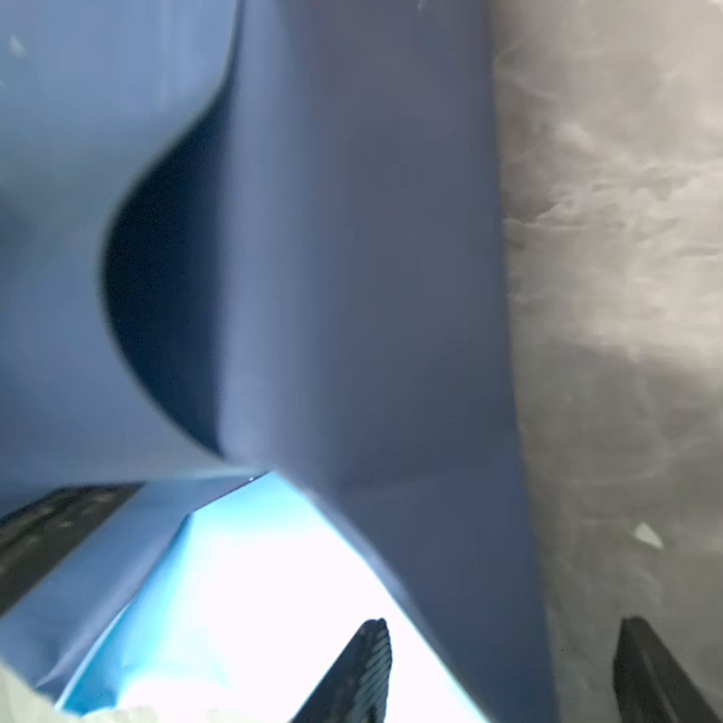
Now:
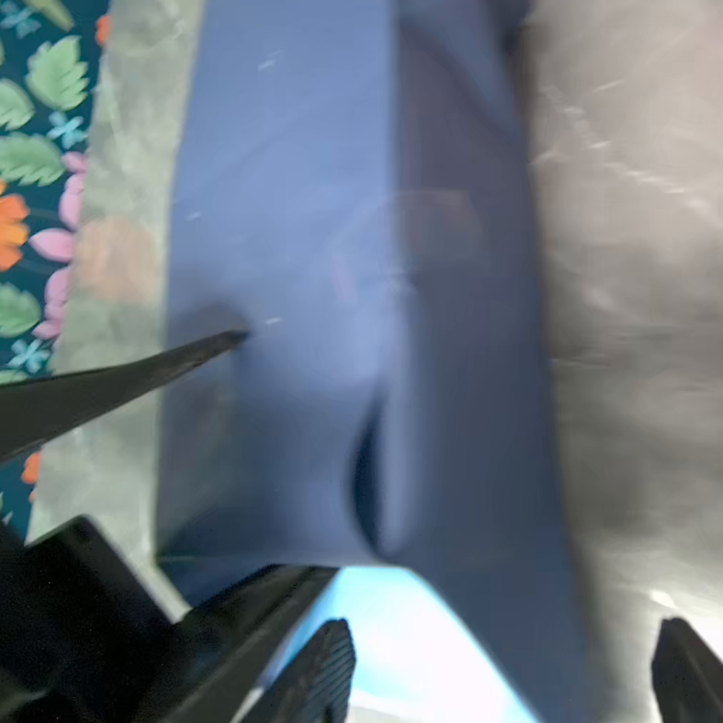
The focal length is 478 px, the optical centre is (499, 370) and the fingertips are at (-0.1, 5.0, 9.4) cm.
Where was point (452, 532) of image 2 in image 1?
[345, 395]
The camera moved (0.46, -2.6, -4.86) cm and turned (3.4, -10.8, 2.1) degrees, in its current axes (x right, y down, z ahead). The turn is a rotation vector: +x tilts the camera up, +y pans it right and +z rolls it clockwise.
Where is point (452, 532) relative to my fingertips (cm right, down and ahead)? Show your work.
In image 1: (345, 395)
Lens distortion: small, but non-square pixels can throw off triangulation
Estimated depth ~ 11.5 cm
Right of the camera ~ -1.1 cm
Down from the camera ~ 3.7 cm
From the fingertips = (right, down, depth) - fingertips = (-1.1, 3.7, 11.5) - (-0.1, 5.0, 9.4) = (-1.0, -1.3, 2.1) cm
Between the fingers? no
